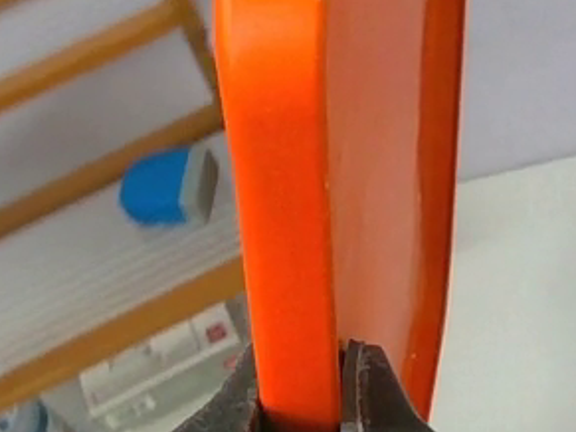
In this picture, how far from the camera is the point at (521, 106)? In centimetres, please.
Around 60.5 centimetres.
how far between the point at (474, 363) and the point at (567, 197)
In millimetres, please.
Roughly 153 millimetres in a straight line.
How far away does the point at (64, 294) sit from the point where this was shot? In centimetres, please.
Roughly 50.4 centimetres.
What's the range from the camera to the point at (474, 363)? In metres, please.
0.563 metres.
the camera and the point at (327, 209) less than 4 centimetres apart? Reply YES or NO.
NO.
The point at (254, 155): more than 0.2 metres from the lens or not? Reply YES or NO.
NO.
